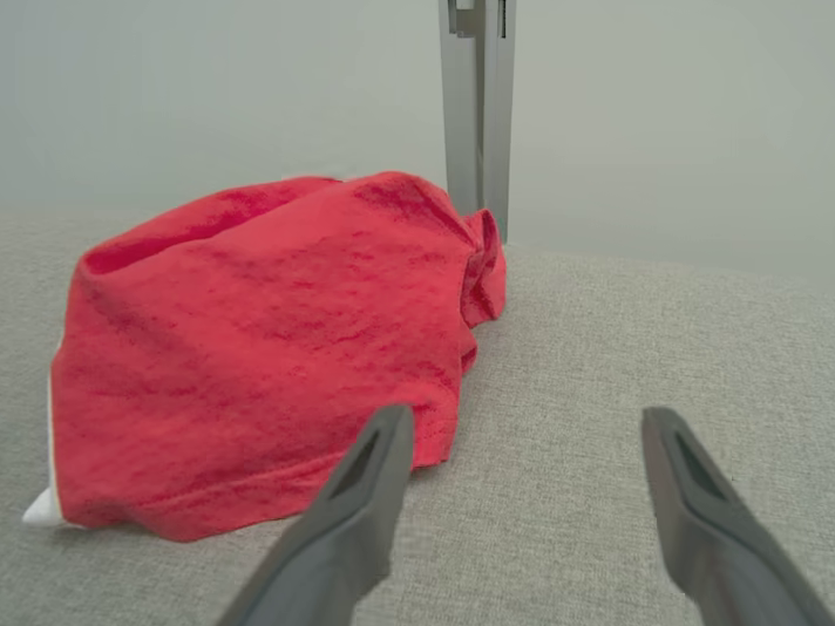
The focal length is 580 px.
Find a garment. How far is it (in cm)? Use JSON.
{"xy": [262, 344], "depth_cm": 20.5}
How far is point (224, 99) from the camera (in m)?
0.682
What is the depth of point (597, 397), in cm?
26.6
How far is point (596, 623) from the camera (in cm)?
18.2
